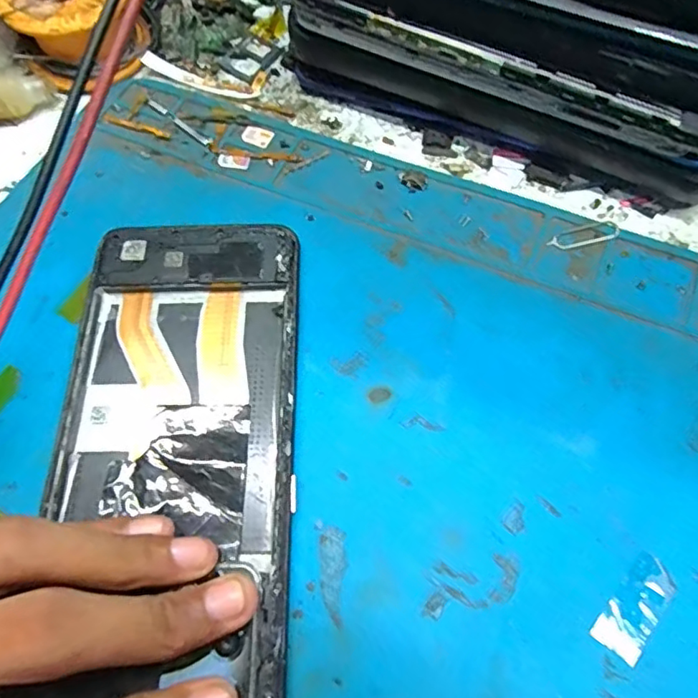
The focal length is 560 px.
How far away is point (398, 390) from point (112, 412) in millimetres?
91

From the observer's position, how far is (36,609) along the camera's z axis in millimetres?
116

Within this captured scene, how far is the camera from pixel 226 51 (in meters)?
0.25

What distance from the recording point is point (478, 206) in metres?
0.21

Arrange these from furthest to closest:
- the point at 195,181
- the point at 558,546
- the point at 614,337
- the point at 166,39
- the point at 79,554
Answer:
the point at 166,39 → the point at 195,181 → the point at 614,337 → the point at 558,546 → the point at 79,554

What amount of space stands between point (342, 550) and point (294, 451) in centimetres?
3.2

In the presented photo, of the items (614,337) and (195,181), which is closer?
(614,337)

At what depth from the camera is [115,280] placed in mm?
193

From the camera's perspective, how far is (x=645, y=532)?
6.33 inches

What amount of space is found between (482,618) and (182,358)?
0.12 m

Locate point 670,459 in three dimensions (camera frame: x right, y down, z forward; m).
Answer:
(0.097, 0.033, 0.168)

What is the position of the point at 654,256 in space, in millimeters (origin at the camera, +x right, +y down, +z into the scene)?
(108, -33, 198)

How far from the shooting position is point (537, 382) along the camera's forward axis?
178 mm

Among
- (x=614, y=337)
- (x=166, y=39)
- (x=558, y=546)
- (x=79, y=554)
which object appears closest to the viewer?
(x=79, y=554)

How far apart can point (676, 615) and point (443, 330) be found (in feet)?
0.34

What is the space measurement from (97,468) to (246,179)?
12.0cm

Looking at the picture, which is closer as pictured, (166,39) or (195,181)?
(195,181)

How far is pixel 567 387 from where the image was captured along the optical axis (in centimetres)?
17.6

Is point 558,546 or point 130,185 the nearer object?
point 558,546

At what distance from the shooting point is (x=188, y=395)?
0.590ft

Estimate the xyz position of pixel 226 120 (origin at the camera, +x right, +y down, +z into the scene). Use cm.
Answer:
(-5.1, -9.5, 23.4)

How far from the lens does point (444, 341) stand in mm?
188

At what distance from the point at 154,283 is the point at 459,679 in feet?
0.50
